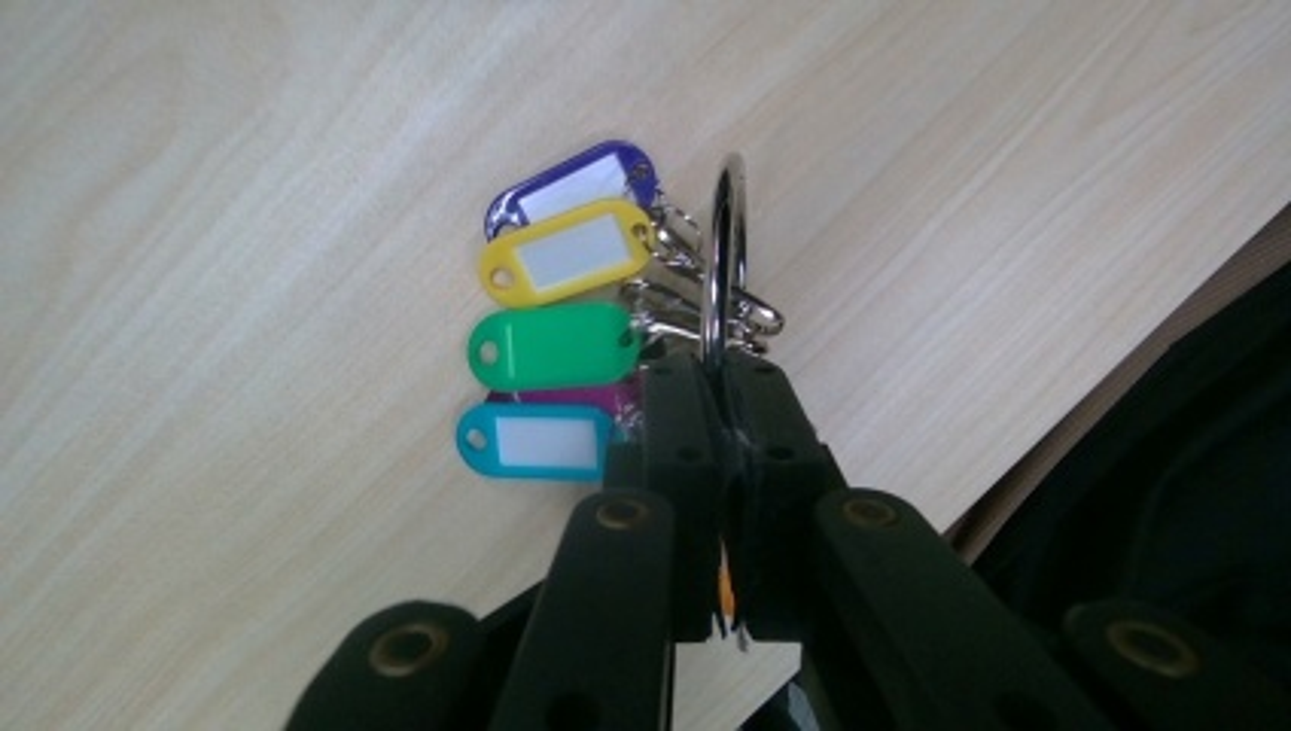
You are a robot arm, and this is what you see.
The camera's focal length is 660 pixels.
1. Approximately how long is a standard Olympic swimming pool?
Fifty metres.
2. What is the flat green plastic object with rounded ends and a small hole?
It is a plastic key tag.
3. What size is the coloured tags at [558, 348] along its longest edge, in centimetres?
Around 4.7cm, longest side.
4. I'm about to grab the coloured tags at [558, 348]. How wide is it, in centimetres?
I'd put it at 2.2cm.
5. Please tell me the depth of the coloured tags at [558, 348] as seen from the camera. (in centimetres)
I'd estimate 17.8cm.
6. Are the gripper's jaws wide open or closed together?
Closed together.
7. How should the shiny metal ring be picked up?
Grip it firmly by its rim.
